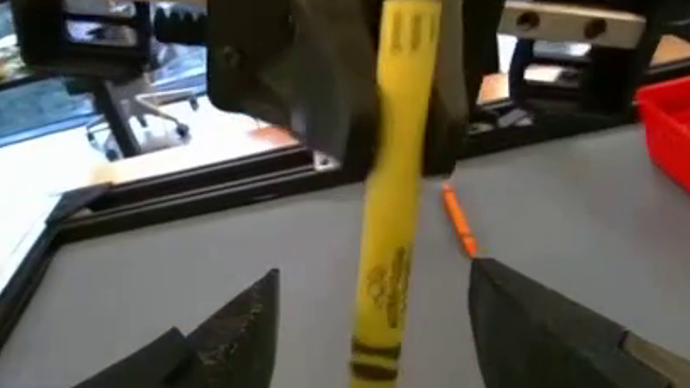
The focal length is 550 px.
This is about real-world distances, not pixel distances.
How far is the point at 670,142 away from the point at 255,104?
38.4cm

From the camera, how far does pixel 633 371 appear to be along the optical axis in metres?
0.064

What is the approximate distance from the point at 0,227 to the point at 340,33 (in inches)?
112.34

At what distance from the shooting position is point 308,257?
0.455 metres

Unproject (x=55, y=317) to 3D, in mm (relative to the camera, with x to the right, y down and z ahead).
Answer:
(-249, 106, 455)

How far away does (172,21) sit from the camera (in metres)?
0.154

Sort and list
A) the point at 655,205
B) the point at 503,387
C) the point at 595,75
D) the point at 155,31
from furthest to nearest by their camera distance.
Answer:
the point at 655,205
the point at 595,75
the point at 155,31
the point at 503,387

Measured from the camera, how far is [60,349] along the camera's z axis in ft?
1.381

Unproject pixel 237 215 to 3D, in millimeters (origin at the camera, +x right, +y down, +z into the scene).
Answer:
(-105, 20, 528)

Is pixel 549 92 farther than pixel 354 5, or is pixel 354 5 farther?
pixel 549 92

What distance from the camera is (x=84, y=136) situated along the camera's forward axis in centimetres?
315.0

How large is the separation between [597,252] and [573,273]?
0.027 metres

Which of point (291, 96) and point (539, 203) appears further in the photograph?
point (539, 203)

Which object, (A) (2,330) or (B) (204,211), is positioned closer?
(A) (2,330)

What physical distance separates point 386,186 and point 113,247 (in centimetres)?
50.2

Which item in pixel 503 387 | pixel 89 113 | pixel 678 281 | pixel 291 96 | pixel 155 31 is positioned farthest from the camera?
pixel 89 113

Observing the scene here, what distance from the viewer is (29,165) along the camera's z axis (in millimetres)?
2961

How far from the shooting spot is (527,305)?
0.271 ft

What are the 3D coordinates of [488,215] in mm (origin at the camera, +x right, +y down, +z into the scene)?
(115, 17, 452)

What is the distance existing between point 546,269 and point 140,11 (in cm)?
32.7

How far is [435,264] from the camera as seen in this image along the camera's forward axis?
41.7 cm

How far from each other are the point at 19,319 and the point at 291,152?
297 mm

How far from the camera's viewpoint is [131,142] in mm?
2278
